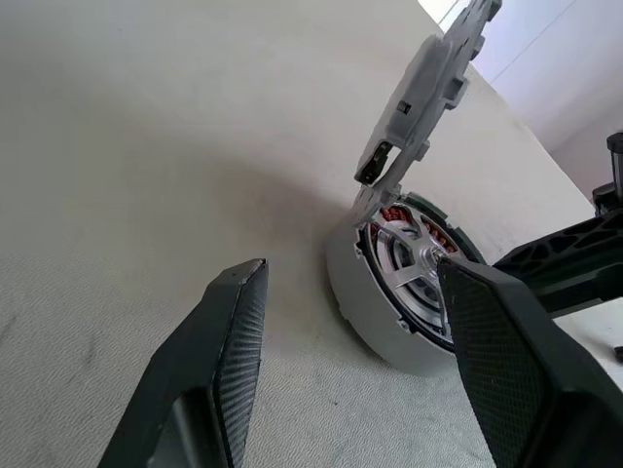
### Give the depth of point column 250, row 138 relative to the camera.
8.4 in

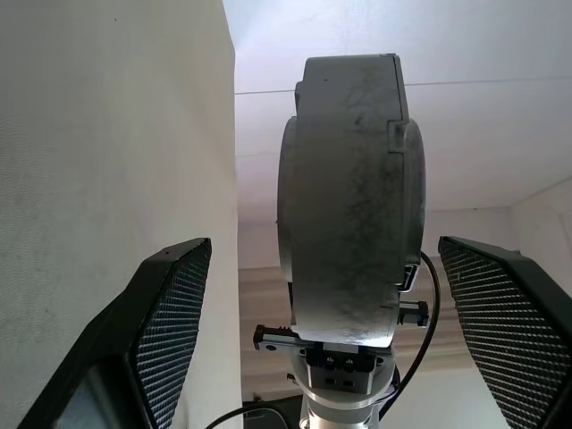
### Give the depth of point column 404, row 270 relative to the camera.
3.5 in

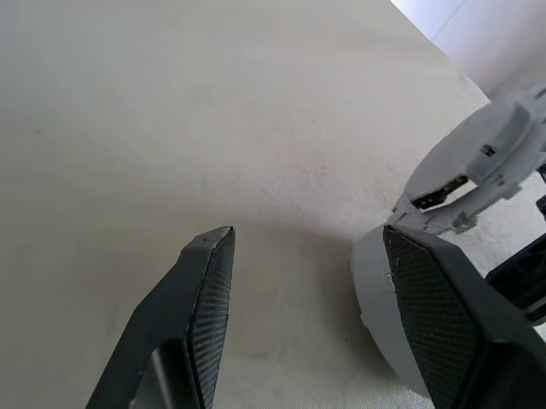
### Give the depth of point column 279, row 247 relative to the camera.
7.2 in

